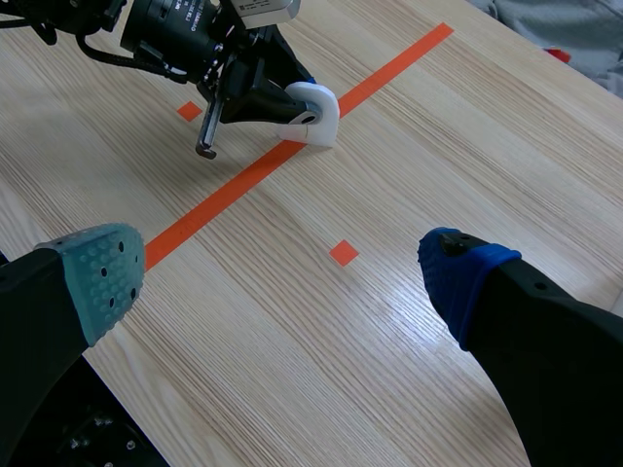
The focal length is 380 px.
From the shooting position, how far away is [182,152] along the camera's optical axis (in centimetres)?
37.2

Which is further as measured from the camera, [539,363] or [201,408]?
[201,408]

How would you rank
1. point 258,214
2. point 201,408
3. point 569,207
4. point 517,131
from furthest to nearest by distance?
point 517,131 → point 569,207 → point 258,214 → point 201,408

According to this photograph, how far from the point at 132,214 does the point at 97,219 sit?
30 mm

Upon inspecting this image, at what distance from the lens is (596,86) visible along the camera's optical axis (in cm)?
46.0

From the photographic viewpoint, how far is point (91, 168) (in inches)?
14.00

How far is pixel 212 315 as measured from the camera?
31.0 centimetres

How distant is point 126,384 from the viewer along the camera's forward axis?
0.28 metres

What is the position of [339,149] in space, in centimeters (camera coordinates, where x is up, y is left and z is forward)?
(8.4, -2.3, 39.0)

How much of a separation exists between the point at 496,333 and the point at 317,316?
238mm

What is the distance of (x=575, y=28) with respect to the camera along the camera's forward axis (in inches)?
24.30

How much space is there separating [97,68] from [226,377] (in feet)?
1.16

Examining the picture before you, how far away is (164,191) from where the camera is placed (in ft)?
1.16

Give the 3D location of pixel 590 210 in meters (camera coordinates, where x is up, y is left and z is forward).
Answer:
(0.022, -0.281, 0.386)

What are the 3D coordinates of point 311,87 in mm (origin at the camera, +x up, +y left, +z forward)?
(125, 4, 327)

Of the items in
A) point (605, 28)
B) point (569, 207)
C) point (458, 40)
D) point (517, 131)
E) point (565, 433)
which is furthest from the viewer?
point (605, 28)

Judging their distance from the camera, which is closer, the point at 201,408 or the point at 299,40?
the point at 201,408

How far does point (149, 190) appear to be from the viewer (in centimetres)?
35.2

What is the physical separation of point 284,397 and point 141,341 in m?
0.12

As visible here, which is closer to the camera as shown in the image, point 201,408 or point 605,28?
point 201,408

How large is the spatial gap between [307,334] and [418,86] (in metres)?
0.31

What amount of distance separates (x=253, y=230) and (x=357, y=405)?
0.17 meters

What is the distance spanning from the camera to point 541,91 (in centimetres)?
45.0
